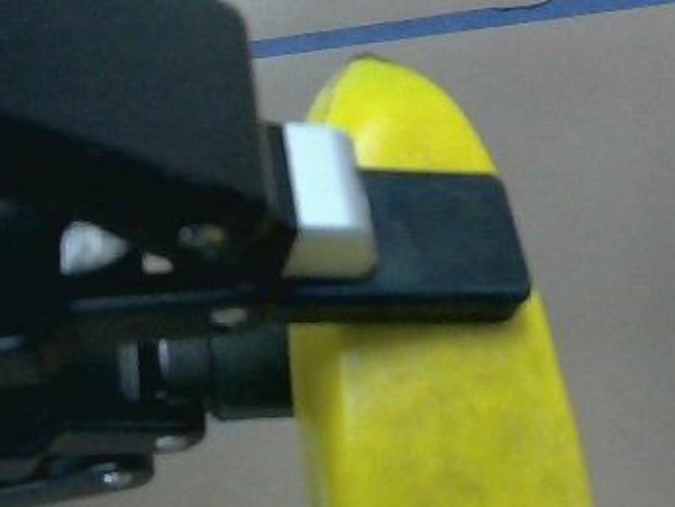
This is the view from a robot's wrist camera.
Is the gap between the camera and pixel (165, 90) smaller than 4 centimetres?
No
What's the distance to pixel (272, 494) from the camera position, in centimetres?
It's roughly 41.8 centimetres from the lens.
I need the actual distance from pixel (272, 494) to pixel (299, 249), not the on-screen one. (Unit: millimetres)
Straight line: 329 millimetres.
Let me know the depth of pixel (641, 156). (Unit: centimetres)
Close to 36.2 centimetres.
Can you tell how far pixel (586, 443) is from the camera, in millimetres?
I'd say 351 millimetres.
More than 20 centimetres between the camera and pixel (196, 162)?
No
